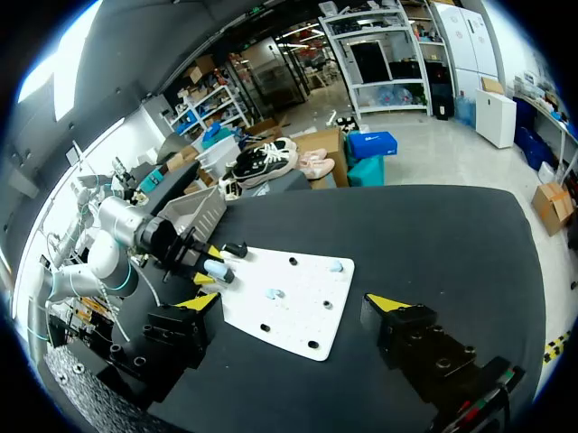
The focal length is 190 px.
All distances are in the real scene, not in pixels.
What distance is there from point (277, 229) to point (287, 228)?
0.024 m

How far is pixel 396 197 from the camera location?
13.21 inches

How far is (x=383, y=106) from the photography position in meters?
2.241

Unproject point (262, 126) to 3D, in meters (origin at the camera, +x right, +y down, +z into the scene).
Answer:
(-0.464, -1.513, 2.579)

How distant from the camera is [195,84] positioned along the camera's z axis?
2706mm

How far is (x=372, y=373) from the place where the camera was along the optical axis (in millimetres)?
168

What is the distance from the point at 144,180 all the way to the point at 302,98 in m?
4.407

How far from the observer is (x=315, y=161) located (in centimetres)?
90.5

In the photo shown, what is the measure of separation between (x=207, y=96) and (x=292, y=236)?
3.851m

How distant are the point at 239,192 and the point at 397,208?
825mm

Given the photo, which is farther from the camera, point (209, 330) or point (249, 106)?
point (249, 106)

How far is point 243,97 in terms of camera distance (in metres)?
2.727

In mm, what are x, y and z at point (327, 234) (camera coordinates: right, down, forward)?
(63, 14, 347)

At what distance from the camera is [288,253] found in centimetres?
34.1

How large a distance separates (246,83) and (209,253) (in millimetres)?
3587

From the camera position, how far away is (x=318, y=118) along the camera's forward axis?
10.197ft

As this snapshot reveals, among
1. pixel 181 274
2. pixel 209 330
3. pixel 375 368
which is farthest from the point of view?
pixel 181 274

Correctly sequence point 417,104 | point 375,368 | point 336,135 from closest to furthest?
point 375,368
point 336,135
point 417,104

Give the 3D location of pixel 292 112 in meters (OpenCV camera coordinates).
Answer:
(-0.021, -2.849, 4.139)

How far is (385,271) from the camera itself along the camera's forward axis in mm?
254

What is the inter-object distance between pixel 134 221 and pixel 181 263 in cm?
14.6
